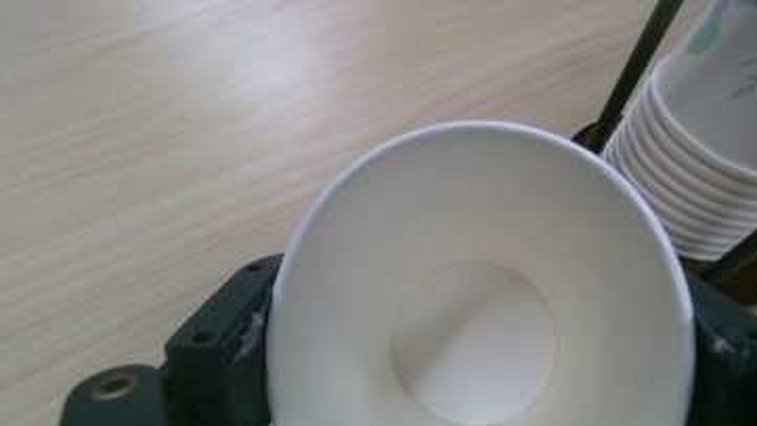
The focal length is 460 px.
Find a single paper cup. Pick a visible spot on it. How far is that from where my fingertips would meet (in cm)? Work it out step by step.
Where the fingertips would meet: at (450, 282), depth: about 11.4 cm
Single paper cup: at (481, 324), depth: about 11.5 cm
Forward = object depth - fingertip depth = 11.5 - 11.4 = 0.1 cm
Right of the fingertips: about 0.8 cm
Down from the fingertips: about 1.1 cm
Total distance = sqrt(forward^2 + right^2 + down^2) = sqrt(0.1^2 + 0.8^2 + 1.1^2) = 1.4 cm
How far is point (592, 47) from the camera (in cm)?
28.3
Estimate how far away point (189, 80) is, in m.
0.23
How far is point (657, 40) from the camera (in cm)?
14.3
